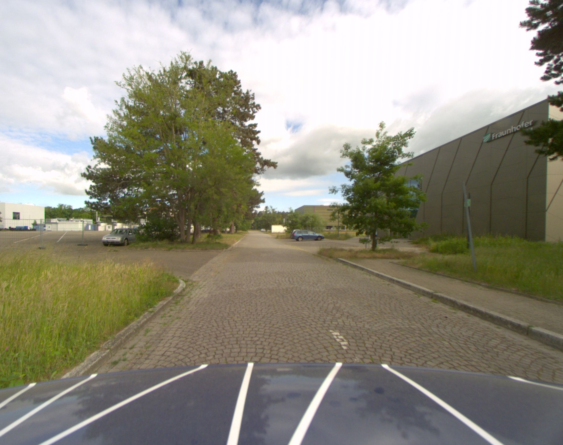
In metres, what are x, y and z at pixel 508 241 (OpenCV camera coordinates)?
(14.46, 1.31, 18.77)

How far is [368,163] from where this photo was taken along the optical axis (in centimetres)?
1541

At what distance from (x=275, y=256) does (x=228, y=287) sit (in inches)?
332

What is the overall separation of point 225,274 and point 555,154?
38.2ft

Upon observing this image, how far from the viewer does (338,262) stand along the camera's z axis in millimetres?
13526

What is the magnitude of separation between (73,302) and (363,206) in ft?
45.0

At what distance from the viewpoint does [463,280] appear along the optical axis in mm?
8251

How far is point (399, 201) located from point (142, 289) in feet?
43.1

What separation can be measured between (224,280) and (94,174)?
21.5 m

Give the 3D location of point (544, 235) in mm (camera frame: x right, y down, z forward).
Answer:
(17130, 900, 19502)

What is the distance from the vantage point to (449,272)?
9.16 m

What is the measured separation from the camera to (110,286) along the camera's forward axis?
4107 millimetres

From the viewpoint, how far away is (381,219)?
16.3m

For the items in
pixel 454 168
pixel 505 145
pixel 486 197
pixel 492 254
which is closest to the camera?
pixel 492 254

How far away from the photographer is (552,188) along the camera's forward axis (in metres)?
19.5

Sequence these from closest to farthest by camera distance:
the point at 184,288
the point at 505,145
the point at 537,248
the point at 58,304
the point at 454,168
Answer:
the point at 58,304, the point at 184,288, the point at 537,248, the point at 505,145, the point at 454,168

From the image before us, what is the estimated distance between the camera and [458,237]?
21480 mm

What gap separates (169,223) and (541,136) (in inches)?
787

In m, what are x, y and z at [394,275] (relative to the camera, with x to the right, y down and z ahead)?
(3.79, 1.86, 9.49)

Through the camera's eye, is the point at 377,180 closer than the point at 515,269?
No

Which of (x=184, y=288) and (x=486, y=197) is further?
(x=486, y=197)

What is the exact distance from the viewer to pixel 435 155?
30133 mm

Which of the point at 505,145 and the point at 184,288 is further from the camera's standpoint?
the point at 505,145
